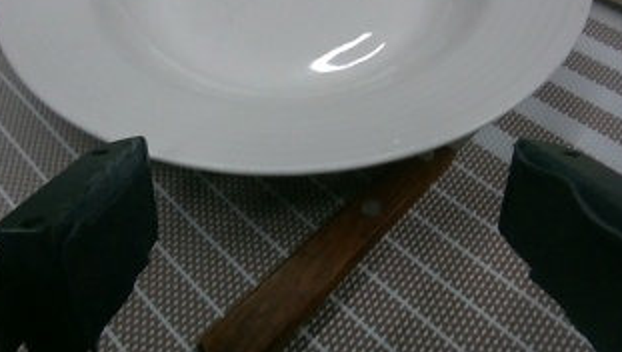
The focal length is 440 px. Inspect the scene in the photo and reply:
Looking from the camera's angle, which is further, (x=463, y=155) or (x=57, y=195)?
(x=463, y=155)

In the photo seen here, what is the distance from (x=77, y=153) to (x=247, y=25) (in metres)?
0.083

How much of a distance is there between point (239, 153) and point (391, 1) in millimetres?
112

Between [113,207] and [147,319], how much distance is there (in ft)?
0.198

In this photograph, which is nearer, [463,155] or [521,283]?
[521,283]

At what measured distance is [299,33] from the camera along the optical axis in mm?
177

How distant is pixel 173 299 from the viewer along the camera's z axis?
0.128 meters

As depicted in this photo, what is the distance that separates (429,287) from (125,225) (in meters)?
0.088

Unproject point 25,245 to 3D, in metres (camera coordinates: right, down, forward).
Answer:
(-0.042, 0.010, 0.062)

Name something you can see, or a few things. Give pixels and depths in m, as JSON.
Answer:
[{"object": "white plate", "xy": [277, 37], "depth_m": 0.176}]

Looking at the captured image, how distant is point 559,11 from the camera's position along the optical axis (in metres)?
0.140

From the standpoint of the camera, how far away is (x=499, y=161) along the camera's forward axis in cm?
15.2

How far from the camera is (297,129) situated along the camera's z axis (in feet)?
0.403

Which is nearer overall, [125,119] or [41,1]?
[125,119]

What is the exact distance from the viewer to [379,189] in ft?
0.442

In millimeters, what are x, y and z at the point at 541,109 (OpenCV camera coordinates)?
(86, -25, 164)

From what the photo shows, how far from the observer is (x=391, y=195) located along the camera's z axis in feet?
0.438

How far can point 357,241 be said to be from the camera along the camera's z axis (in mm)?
124
